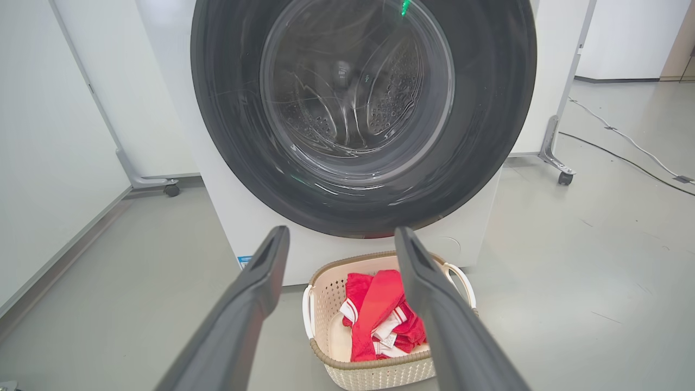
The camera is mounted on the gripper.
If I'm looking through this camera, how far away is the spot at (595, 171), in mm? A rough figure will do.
Roughly 1097 mm

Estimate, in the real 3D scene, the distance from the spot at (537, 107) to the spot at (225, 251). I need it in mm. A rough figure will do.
Roughly 1252 mm

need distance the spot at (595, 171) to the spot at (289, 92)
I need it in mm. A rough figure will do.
Roughly 1331 mm

